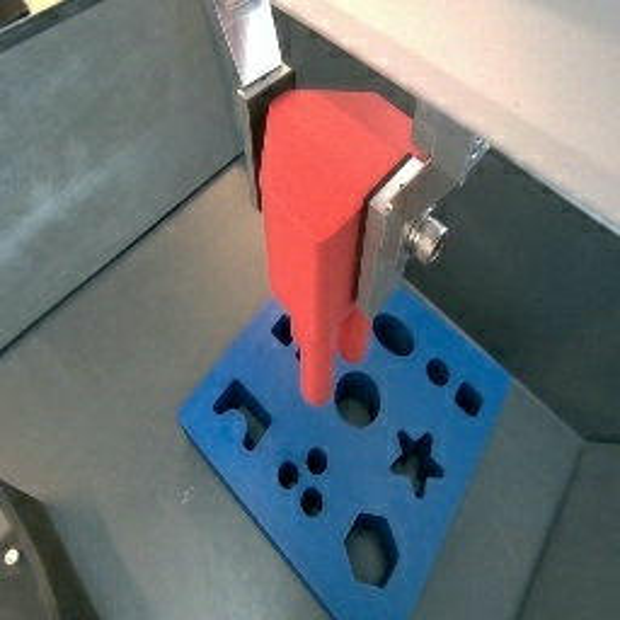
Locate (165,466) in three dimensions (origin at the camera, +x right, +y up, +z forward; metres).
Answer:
(-0.137, -0.117, 0.376)

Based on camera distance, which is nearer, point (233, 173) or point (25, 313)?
point (25, 313)

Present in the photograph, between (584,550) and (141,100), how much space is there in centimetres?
60.9

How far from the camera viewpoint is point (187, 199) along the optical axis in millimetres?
529

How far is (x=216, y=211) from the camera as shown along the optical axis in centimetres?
52.0

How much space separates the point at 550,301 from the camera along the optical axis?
14.13 inches

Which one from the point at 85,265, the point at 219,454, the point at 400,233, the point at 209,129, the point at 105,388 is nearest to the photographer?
the point at 400,233

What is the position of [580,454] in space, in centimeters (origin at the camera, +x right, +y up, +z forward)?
(28.2, -11.0, 38.1)

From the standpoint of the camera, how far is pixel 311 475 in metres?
0.32

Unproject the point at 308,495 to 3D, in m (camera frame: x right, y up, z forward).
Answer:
(0.005, -0.121, 0.329)

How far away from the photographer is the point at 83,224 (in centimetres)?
46.4

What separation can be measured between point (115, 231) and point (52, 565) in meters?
0.29

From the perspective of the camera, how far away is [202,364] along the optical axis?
1.388ft

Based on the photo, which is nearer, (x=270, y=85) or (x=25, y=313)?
(x=270, y=85)

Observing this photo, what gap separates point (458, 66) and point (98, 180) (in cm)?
50.2

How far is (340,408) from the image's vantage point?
400 mm

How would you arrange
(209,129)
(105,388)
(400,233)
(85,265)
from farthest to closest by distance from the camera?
(209,129), (85,265), (105,388), (400,233)

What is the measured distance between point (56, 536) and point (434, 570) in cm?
34.6

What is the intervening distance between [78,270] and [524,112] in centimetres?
50.7

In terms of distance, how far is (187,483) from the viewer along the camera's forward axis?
370 millimetres

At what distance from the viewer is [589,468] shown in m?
0.36

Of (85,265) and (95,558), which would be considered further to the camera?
(85,265)

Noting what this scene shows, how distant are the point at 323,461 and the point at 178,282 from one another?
0.828 feet
